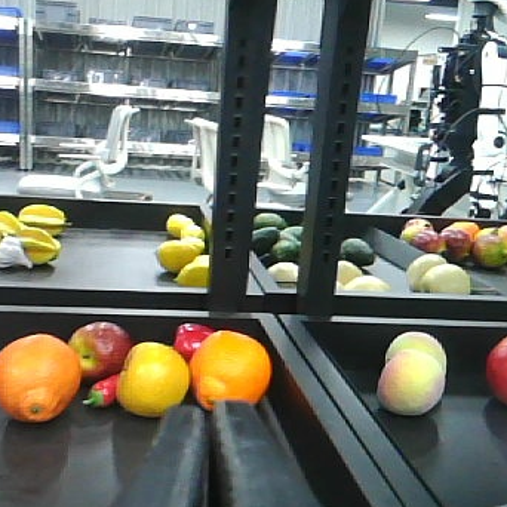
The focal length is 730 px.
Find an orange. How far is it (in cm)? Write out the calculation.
Location: (36, 371)
Edges: (6, 410), (64, 343)
Span in pixels = √((64 - 6)² + (410 - 343)²) = 89 px
Physical span ≈ 8.9 cm
Distance from the camera = focal length × physical span / span in pixels = 730 × 8.9 / 89 = 73.0 cm
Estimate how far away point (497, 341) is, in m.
0.997
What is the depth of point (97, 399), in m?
0.804
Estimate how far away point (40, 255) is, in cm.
135.0
